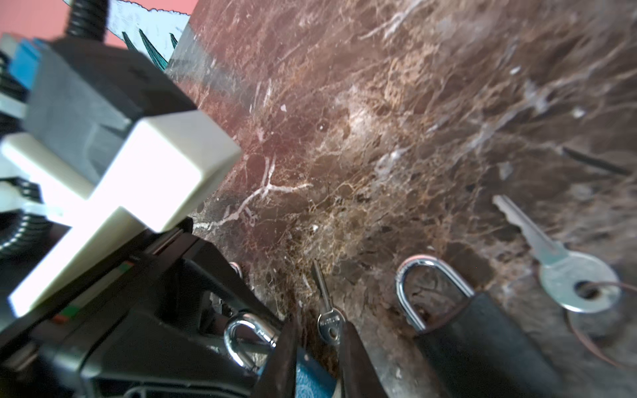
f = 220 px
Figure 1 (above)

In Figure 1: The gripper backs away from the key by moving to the left.
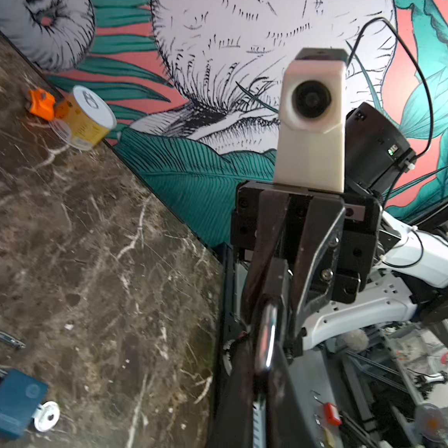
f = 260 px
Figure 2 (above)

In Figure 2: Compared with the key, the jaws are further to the right in the image.
